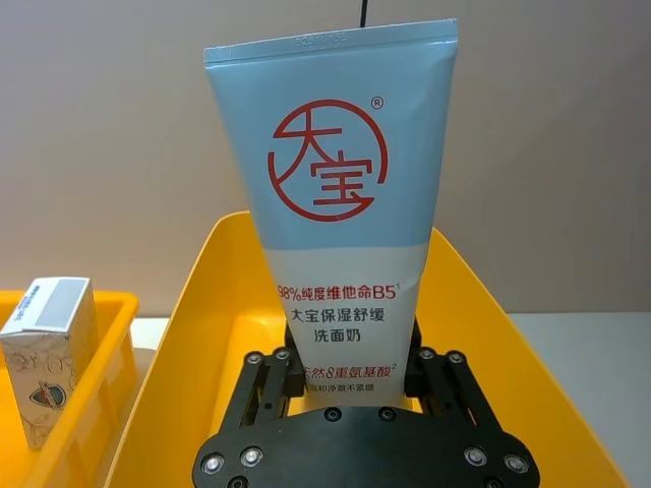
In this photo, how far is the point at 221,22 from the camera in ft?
0.99

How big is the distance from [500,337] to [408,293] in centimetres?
15.5

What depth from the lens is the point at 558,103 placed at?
0.36 metres

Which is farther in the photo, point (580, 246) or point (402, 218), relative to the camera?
point (580, 246)

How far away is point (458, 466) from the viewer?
4.18 inches

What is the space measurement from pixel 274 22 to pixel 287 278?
250mm

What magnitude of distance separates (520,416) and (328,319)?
158 millimetres

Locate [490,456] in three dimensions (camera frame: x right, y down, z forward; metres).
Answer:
(0.045, 0.059, 0.109)

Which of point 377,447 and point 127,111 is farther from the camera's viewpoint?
point 127,111

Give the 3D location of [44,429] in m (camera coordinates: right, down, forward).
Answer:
(-0.185, 0.122, 0.259)

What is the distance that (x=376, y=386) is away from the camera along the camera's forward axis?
0.15 meters

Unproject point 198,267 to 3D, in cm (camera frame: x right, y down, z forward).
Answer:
(-9.2, 1.7, 28.7)

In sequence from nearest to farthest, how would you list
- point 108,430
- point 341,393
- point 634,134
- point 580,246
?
point 341,393 < point 108,430 < point 634,134 < point 580,246

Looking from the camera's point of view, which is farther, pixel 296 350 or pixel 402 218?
pixel 296 350

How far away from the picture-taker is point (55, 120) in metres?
0.32

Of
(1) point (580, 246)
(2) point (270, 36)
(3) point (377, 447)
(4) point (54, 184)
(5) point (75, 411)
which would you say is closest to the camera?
(3) point (377, 447)

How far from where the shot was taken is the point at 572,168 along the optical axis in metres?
0.39

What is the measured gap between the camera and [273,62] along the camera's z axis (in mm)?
108

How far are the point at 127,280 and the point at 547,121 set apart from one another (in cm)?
42.5

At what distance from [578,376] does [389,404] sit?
33.4 centimetres

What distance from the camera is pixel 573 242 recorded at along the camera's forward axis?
43.0cm

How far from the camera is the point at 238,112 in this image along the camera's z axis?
11.5 centimetres

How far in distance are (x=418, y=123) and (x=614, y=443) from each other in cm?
35.9
